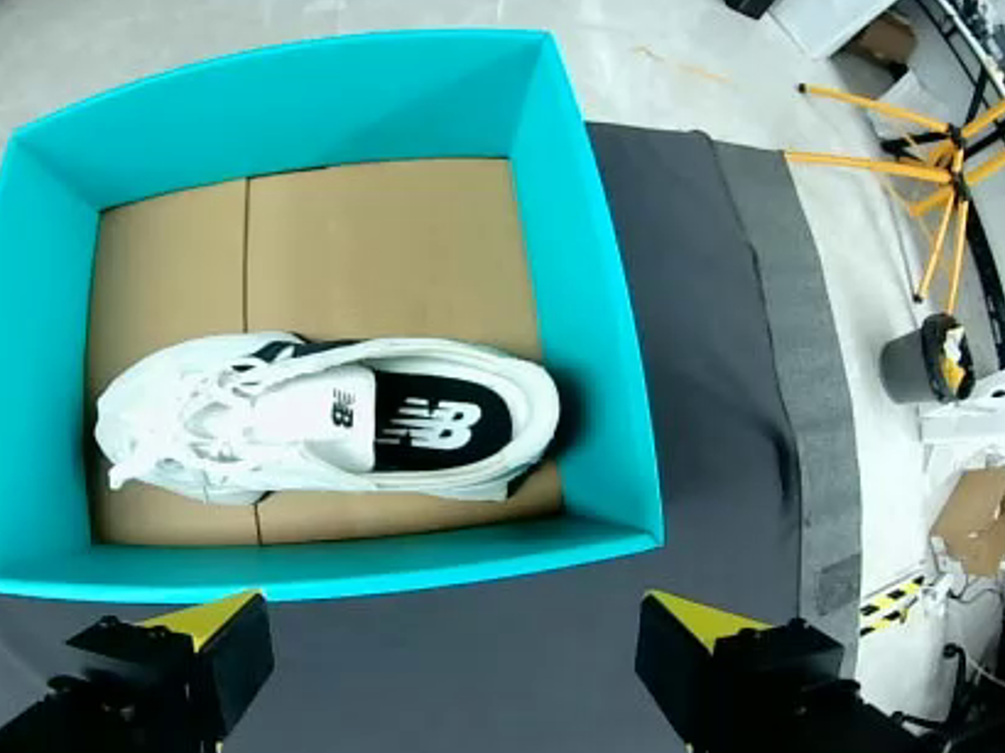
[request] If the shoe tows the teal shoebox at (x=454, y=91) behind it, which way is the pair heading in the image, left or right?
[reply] left
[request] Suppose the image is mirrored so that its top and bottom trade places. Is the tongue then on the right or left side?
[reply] left
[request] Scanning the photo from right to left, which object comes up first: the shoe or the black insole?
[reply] the black insole
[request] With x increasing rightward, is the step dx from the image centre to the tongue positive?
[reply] no
